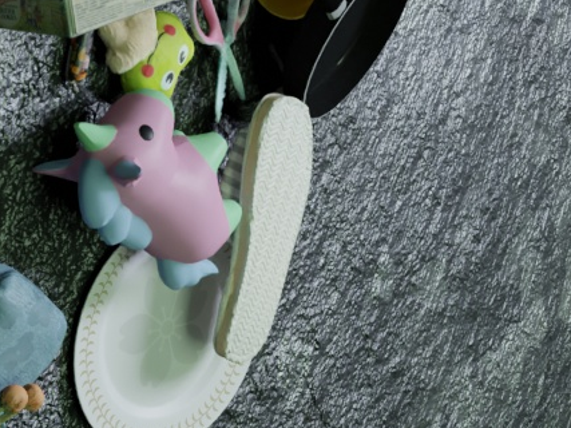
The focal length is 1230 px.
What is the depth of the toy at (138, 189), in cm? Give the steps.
Opposite edges: (76, 123), (215, 253)
Actual size parallel to the image plane: about 17.2 cm
Size in pixels = sqrt((215 - 76)^2 + (253 - 123)^2) = 190 px
Depth = focal length * actual size / size in pixels = 1230 * 17.2 / 190 = 111.3 cm
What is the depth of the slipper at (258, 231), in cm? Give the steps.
Opposite edges: (286, 95), (245, 363)
Actual size parallel to the image plane: about 27.4 cm
Size in pixels = sqrt((286 - 245)^2 + (363 - 95)^2) = 271 px
Depth = focal length * actual size / size in pixels = 1230 * 27.4 / 271 = 124.4 cm
